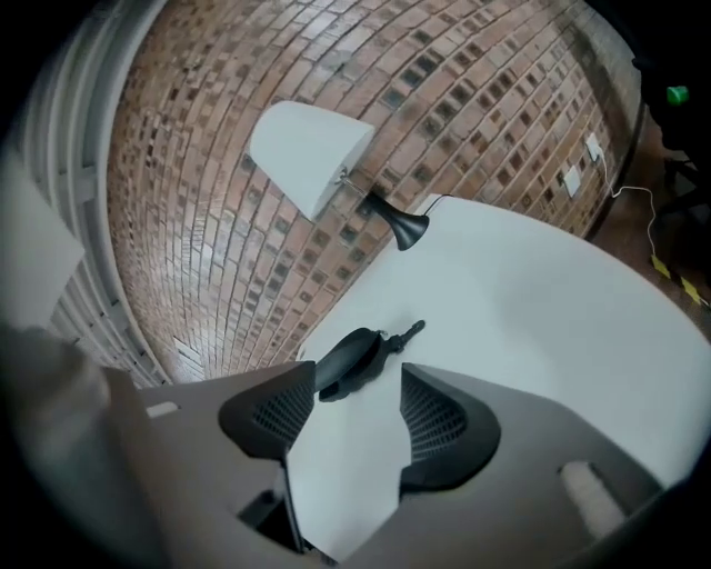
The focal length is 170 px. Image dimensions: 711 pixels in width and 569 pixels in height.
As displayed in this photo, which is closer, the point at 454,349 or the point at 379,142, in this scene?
the point at 454,349

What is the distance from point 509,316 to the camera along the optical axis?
114 mm

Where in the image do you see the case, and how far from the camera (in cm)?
[349, 359], 20.1 cm

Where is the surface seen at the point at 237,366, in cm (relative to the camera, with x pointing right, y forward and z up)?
(-89.8, 101.8, -62.1)

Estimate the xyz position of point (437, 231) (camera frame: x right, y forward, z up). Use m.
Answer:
(0.147, 0.284, 0.095)

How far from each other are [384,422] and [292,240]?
508mm

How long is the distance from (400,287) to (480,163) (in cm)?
42.3

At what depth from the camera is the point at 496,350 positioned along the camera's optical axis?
11.1 cm

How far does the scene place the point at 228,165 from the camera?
0.369 metres

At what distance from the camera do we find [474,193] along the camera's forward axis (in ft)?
1.259

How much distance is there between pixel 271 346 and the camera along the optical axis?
81.3 cm

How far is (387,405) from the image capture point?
176 mm

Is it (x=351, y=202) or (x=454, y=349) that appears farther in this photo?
(x=351, y=202)

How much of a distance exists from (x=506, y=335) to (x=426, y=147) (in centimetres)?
45.3

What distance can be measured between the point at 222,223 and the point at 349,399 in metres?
0.646

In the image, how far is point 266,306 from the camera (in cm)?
65.6

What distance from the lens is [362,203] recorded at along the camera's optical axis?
16.98 inches

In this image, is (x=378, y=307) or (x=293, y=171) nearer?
(x=293, y=171)
